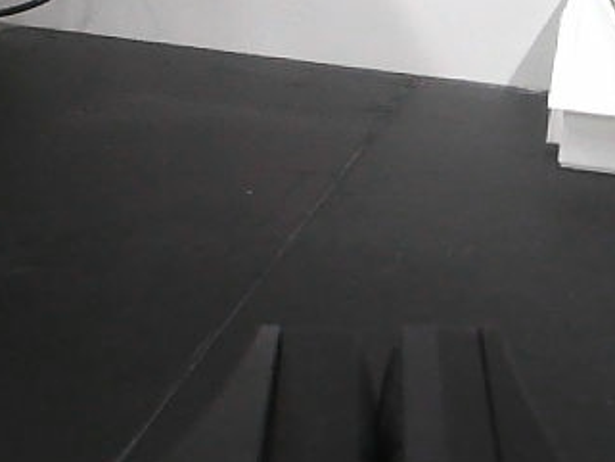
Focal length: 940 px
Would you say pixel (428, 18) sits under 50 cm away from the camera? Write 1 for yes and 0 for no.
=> 0
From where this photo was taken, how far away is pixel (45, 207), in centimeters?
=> It's about 62.4 cm away.
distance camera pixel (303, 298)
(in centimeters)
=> Approximately 52.4 cm.
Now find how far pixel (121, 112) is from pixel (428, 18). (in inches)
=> Straight line: 12.2 in.
